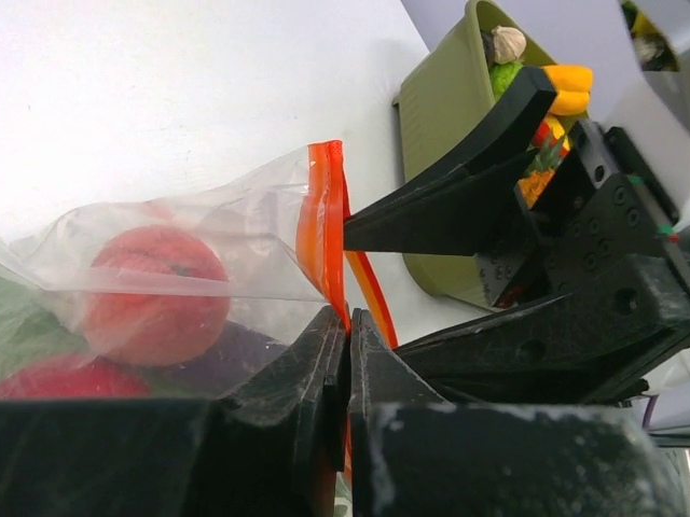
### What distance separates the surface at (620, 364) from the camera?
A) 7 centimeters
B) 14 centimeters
B)

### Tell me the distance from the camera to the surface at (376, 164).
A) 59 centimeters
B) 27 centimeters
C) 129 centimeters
A)

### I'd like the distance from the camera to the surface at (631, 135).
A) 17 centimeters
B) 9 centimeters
A)

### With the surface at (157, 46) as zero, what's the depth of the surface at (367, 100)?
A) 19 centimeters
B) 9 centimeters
A)

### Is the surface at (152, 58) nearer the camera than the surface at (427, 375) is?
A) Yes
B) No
B)

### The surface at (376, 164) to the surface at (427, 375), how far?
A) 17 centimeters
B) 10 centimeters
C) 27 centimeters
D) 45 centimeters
D)

